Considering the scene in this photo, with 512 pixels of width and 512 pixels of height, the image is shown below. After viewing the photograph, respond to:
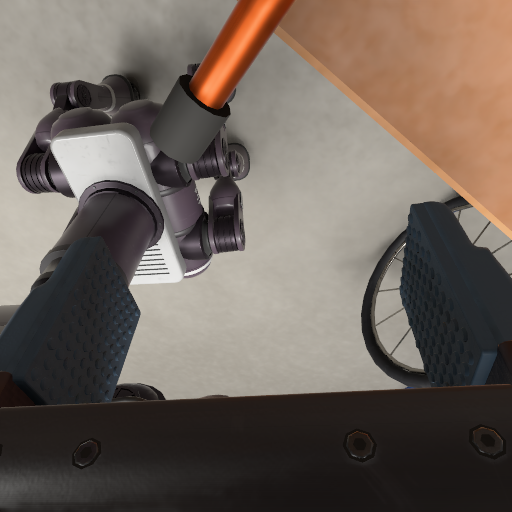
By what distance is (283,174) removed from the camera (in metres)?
1.466

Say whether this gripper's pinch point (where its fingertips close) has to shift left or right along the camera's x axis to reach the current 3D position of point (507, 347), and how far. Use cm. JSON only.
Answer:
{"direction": "right", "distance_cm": 4.6}

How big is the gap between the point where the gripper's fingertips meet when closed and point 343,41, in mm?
361

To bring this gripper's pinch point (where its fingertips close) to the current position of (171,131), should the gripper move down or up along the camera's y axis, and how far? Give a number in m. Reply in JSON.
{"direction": "up", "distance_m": 0.118}

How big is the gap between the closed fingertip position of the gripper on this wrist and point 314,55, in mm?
358

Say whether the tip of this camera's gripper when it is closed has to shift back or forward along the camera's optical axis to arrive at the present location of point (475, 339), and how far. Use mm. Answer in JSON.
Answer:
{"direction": "back", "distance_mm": 55}

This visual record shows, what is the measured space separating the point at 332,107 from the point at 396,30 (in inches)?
37.16

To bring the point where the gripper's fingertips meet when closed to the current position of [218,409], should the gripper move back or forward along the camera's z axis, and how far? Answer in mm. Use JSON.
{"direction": "back", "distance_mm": 66}

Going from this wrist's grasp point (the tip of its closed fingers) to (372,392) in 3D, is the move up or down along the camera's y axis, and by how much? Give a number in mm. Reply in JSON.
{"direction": "down", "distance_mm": 19}

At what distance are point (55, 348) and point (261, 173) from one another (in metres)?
1.415

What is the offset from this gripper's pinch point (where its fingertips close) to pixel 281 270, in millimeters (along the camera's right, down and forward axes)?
(116, 63, 1655)

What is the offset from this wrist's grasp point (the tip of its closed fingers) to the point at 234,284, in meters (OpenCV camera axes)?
(-0.104, 0.134, 1.741)

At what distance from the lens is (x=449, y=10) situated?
376mm

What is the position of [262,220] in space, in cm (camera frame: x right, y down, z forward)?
(2.7, -14.7, 161.3)

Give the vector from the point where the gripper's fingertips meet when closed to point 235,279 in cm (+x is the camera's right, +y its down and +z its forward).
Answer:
(-9.8, 10.8, 171.9)

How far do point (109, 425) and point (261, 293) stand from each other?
6.030 feet

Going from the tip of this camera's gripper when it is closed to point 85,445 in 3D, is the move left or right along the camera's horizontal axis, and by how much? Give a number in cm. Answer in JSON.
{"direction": "left", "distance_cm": 2.8}

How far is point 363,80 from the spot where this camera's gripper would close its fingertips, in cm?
36.9

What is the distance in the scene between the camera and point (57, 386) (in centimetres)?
9.7

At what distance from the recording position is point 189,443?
0.202ft
